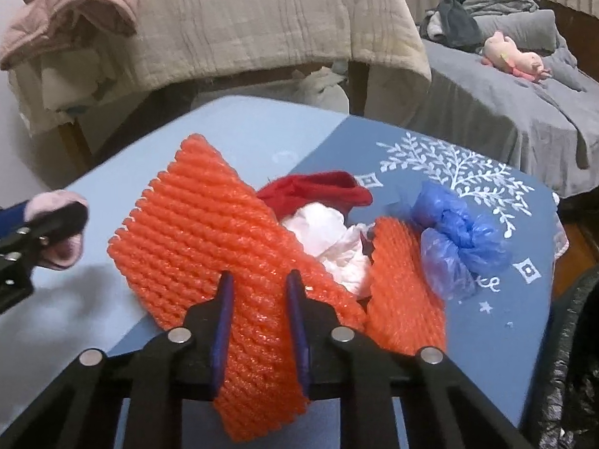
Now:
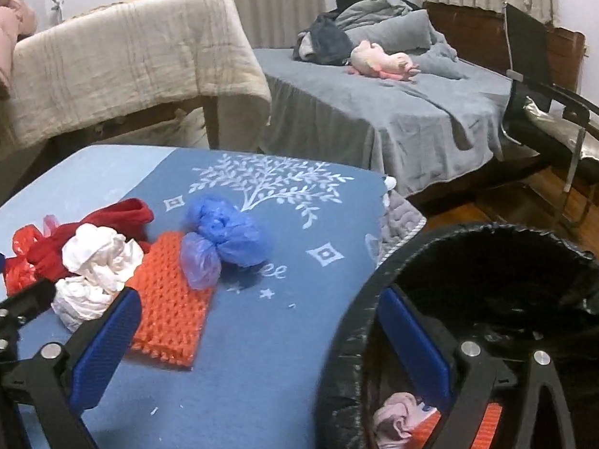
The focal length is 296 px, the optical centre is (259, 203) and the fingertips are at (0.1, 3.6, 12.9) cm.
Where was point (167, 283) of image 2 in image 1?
[409, 286]
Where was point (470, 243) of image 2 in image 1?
out of view
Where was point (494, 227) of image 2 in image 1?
out of view
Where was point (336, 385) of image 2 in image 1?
[549, 410]
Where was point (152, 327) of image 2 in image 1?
[413, 337]
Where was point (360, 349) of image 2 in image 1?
[563, 375]
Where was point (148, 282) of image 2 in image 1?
[392, 284]
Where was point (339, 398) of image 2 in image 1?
[550, 421]
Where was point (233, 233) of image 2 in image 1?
[485, 239]
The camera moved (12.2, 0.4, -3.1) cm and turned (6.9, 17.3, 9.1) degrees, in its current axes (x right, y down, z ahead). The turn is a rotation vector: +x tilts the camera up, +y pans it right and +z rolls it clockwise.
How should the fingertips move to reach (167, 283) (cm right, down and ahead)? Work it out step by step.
Match in image 1: (409, 286)
Lens distortion: too large to triangulate
Depth: about 21.4 cm
Right of the camera: about -7.1 cm
Down from the camera: about 6.2 cm
From the fingertips = (right, down, depth) - fingertips = (-7.1, 6.2, 21.4) - (0.1, 3.6, 12.9) = (-7.2, 2.6, 8.5) cm
Between the fingers? no
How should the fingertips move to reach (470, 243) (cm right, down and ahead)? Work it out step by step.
Match in image 1: out of view, so can't triangulate
Depth: about 23.7 cm
Right of the camera: about 20.9 cm
Down from the camera: about 4.0 cm
From the fingertips = (right, down, depth) - fingertips = (20.9, 4.0, 23.7) - (0.1, 3.6, 12.9) = (20.8, 0.4, 10.8) cm
Between the fingers? no
